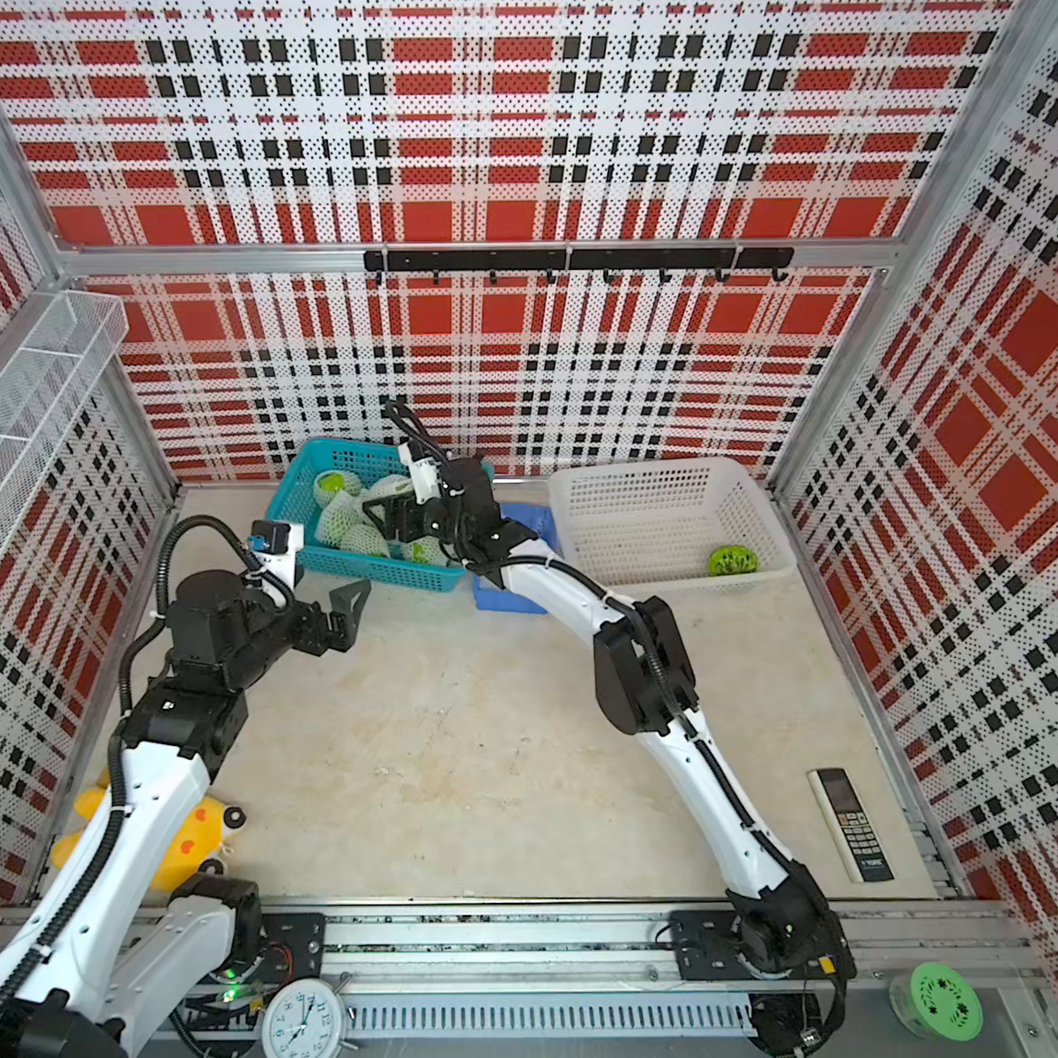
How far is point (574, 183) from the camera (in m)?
0.855
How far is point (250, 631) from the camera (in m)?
0.637
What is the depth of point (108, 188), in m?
0.855
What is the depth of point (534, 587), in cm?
75.8
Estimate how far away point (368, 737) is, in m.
0.918
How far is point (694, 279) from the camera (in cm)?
96.3
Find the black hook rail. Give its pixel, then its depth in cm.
(385, 260), 89.7 cm
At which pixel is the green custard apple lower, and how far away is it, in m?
(725, 560), 1.030 m
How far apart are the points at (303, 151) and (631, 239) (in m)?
0.458
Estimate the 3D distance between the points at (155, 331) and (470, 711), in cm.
76.8
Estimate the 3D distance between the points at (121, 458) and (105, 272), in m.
0.315
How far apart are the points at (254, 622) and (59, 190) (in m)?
0.670
